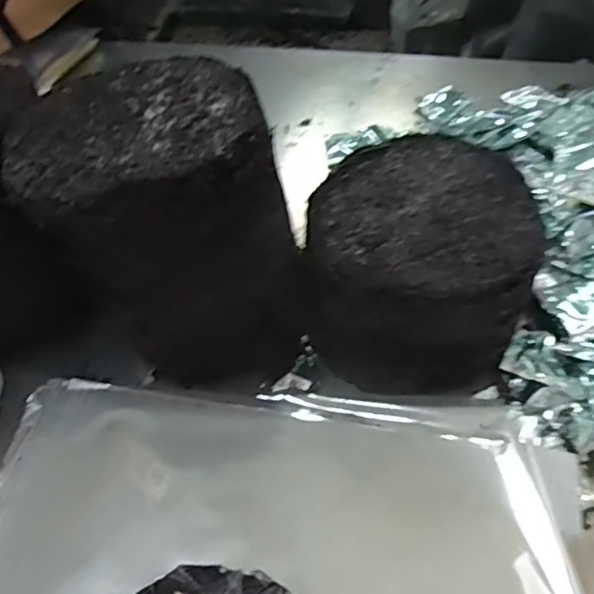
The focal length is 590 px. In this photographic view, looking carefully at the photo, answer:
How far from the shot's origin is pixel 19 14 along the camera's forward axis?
1028 mm

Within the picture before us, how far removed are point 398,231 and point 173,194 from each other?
0.209 metres

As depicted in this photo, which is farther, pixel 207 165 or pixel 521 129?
pixel 521 129

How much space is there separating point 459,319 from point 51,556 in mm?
382

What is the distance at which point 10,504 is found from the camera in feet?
1.662

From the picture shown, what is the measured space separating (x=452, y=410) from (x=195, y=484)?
23.9cm

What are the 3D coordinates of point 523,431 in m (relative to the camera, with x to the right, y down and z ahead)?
(0.194, 0.115, 0.508)

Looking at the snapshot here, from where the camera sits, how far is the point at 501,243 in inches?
20.01

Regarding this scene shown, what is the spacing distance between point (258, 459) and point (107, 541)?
0.139m

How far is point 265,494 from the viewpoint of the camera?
50.1cm

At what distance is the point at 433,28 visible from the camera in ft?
5.838

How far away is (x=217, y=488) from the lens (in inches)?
20.12

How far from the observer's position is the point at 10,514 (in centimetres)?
50.1

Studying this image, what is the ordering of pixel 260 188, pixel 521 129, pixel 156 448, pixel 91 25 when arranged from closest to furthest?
1. pixel 260 188
2. pixel 156 448
3. pixel 521 129
4. pixel 91 25

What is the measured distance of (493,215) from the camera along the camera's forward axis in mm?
515

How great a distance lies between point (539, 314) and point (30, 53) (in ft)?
3.110

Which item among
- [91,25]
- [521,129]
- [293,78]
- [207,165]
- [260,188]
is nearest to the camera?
[207,165]

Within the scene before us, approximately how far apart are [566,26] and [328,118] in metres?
0.902

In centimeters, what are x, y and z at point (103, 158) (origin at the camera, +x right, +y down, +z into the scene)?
(-14.5, -10.3, 44.1)

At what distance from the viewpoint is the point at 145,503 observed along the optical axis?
0.504 meters

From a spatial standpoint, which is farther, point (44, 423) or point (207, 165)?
point (44, 423)

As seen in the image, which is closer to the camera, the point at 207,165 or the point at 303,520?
the point at 207,165

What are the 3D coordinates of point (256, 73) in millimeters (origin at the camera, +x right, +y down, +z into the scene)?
(-85, -468, 1238)
